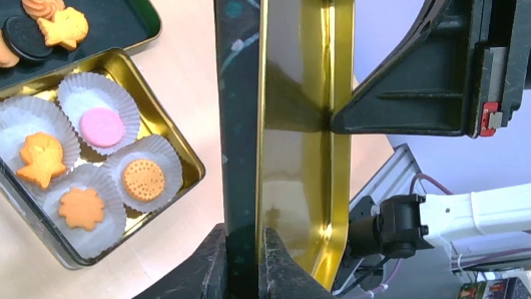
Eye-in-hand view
Operator: How much is the width of the paper cup located at (153, 147)? Report lengths in mm. A rough figure will do.
Robot: About 76 millimeters
Operator: The tray located at (113, 63): how wide? Report lengths in mm. A rough figure will do.
Robot: About 178 millimeters
Operator: What's the z-distance of the tray located at (113, 63) from the camera? Report lengths in mm. A rough figure will do.
Robot: About 434 millimeters
Operator: How distant is the tray located at (113, 63) from the pink cookie located at (100, 123)? Report lengths in mm. A rough figure will do.
Robot: About 70 millimeters
Operator: Judging from the image, how far is the round tan cookie located at (142, 176) from the paper cup located at (153, 147)? Report lengths in mm. A rough figure will do.
Robot: About 36 millimeters
Operator: In the real world, how wide is the round tan cookie located at (142, 176)? Report lengths in mm. A rough figure will do.
Robot: About 45 millimeters
Operator: How much jaw opening does the pink cookie located at (100, 123) require? Report lengths in mm. A rough figure will do.
Robot: About 44 millimeters
